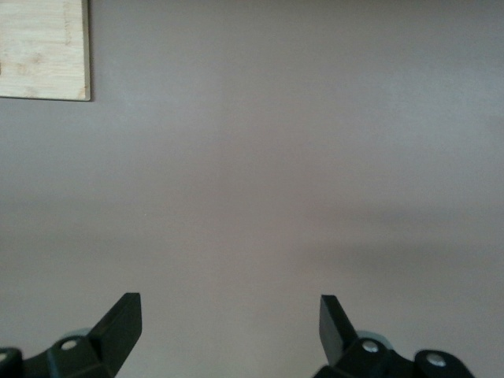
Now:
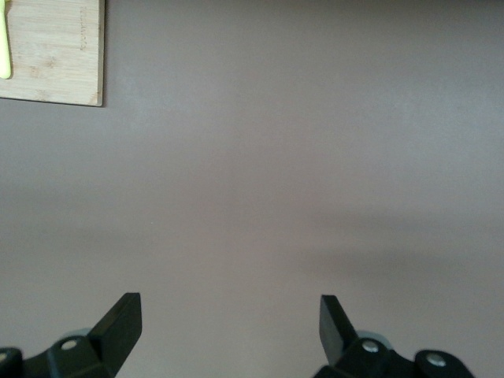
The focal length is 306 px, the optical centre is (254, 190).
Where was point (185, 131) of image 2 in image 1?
[173, 122]
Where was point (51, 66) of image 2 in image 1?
[38, 62]
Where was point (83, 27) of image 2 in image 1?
[67, 22]
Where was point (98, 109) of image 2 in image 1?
[87, 104]
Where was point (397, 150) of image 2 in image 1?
[385, 132]
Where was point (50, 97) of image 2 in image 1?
[39, 93]
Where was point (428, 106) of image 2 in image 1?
[415, 86]
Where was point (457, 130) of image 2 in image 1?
[446, 109]
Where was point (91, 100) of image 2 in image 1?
[79, 95]
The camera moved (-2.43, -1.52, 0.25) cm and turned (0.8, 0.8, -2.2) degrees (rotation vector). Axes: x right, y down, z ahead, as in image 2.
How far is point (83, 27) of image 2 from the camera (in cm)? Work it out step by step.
Same point in image 1: (67, 22)
Lens distortion: small
With the camera's turn undone = (67, 22) rotated by (-0.8, -0.8, 2.2) degrees = (69, 19)
Parallax in x = 69 - 83 = -14 px
Pixels from centre = 69 - 254 = -185 px
Depth = (focal length × move right - pixels from centre × move ahead) / parallax = (306 × (-2.43) - (-185) × 0.25) / (-14) = (-743.58 - (-46.25)) / (-14) = -697.33 / (-14) = 49.8 cm
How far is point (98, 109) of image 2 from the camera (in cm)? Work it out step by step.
Same point in image 1: (87, 104)
Lens distortion: small
With the camera's turn undone = (87, 104) rotated by (-0.8, -0.8, 2.2) degrees = (85, 102)
Parallax in x = 85 - 98 = -13 px
Pixels from centre = 85 - 254 = -169 px
Depth = (focal length × move right - pixels from centre × move ahead) / parallax = (306 × (-2.43) - (-169) × 0.25) / (-13) = (-743.58 - (-42.25)) / (-13) = -701.33 / (-13) = 53.9 cm
